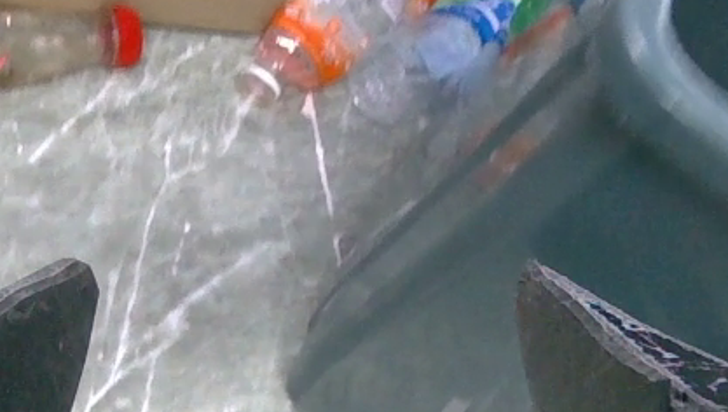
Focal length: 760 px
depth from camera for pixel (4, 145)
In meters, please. About 0.444 m
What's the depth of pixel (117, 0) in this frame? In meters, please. About 0.483 m
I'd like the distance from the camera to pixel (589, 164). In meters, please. About 0.193 m
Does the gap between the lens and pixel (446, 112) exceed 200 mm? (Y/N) Y
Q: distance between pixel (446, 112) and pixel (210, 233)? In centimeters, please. About 17.9 cm
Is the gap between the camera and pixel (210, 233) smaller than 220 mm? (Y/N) N
